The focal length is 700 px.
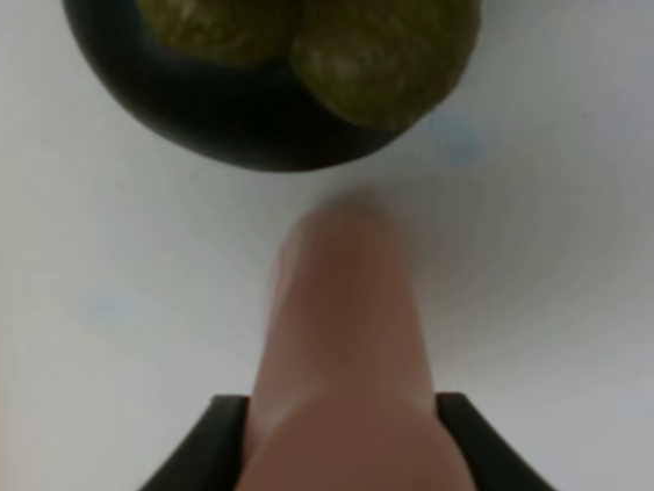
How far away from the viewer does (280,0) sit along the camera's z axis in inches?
3.12

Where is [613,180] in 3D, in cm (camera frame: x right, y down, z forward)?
(6.1, -1.4, 15.1)

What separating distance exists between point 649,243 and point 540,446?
0.057 m

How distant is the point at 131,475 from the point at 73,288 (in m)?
0.055

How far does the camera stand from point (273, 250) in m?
0.161

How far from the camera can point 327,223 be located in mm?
150

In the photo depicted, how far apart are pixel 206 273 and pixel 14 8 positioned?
0.069m

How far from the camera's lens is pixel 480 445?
9.8cm

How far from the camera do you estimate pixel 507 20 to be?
142 mm

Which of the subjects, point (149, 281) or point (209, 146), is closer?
point (209, 146)

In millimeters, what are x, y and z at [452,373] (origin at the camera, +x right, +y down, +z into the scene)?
(30, 31, 169)

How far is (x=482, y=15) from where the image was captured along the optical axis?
14.2 cm

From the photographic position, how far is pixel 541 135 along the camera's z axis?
0.149m

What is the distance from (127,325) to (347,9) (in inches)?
4.50

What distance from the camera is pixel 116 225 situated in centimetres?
16.2

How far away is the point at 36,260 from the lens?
16.6 cm

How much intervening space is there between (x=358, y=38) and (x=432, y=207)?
0.262 ft

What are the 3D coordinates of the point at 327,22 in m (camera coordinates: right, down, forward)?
(0.000, -0.025, 0.080)

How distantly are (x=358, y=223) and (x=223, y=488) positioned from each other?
7.0 centimetres

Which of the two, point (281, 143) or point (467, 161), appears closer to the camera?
point (281, 143)
